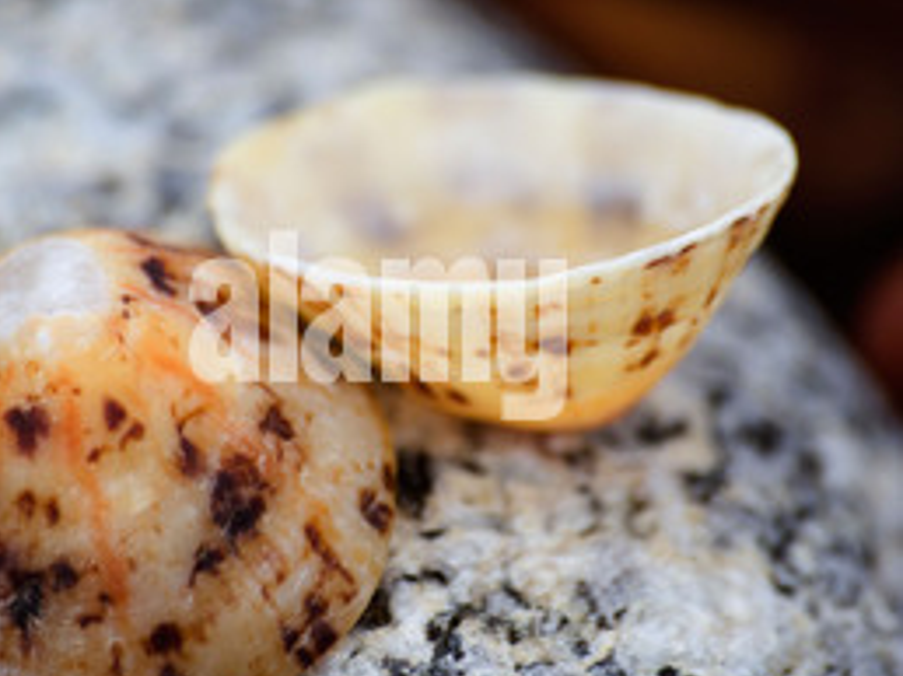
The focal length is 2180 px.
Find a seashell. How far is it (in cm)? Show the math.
Location: (505, 229)
Edges: (218, 229), (757, 236)
Size in pixels = √((757 − 218)² + (236 − 229)²) = 539 px
Actual size ≈ 3.4 cm
Depth = focal length × actual size ÷ size in pixels = 2180 × 3.4 ÷ 539 = 13.8 cm
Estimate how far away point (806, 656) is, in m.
0.126
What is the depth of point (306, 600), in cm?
11.8
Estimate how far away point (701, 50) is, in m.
0.178
